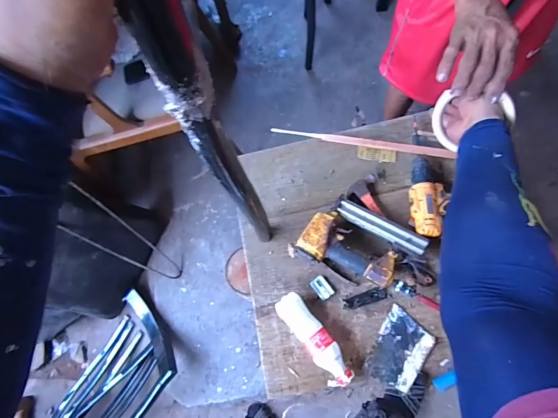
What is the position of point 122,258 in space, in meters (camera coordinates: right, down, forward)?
(-0.558, 0.175, 1.210)

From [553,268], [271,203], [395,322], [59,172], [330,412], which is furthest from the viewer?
[330,412]

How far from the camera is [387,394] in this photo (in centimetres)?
106.9

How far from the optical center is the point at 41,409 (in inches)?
54.21

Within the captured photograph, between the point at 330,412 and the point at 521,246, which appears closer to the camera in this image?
the point at 521,246

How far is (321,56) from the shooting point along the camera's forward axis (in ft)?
5.209

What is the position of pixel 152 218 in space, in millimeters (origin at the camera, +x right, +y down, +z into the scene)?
(-521, 39, 1405)

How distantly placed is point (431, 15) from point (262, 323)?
762 mm

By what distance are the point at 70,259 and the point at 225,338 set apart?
582 millimetres

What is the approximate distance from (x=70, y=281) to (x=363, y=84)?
138.3 cm

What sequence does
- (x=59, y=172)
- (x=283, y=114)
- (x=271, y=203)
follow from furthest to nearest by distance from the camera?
(x=283, y=114) → (x=271, y=203) → (x=59, y=172)

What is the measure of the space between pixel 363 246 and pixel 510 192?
0.429 meters

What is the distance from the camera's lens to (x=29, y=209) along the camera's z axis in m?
0.177

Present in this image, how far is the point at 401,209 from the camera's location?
0.773 metres

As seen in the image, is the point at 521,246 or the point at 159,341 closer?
the point at 521,246

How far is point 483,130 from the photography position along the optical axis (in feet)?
1.339

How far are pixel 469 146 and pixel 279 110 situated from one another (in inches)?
45.62

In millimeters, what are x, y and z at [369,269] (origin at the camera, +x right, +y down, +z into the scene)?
(179, 121, 671)

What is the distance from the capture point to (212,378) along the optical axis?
116.0 centimetres

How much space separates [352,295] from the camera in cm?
71.1

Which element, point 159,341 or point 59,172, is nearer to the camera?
point 59,172

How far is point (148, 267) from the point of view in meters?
1.291

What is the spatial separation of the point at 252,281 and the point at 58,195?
57.7 centimetres
